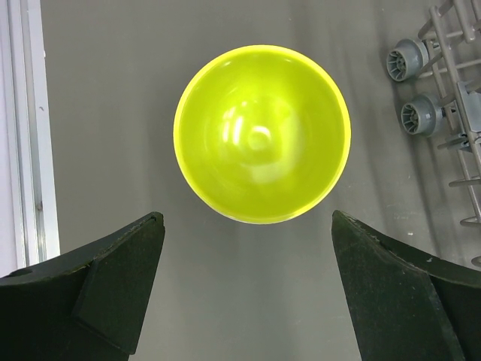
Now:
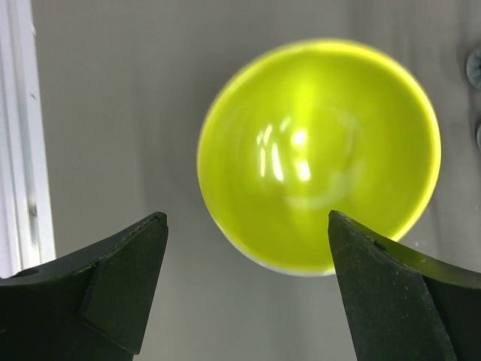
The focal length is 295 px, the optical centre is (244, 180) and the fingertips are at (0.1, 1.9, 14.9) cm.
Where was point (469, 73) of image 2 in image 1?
[389, 69]
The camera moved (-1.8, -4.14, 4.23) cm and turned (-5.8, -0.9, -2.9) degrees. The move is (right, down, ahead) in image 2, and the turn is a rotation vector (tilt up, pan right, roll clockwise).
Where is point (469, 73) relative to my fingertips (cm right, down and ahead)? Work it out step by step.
Match in image 1: (389, 69)
Lens distortion: small
Corrected for the turn = (389, 69) rotated by (5.8, 0.9, 2.9) degrees = (408, 41)
Disparity in x = 408 - 469 = -61 px
Pixels from centre = 408 - 244 = 164 px
Depth = (focal length * move right - pixels from centre * move ahead) / disparity = (295 * (-1.8) - 164 * 4.23) / (-61) = (-531 - 693.72) / (-61) = -1224.72 / (-61) = 20.1 cm
Right of the camera: about 15.6 cm
Down from the camera: about -7.4 cm
Offset = (right, down, depth) - fingertips = (15.6, -7.4, 20.1) - (0.1, 1.9, 14.9) = (15.5, -9.3, 5.2) cm
Would the fingertips close on that exact spot? no
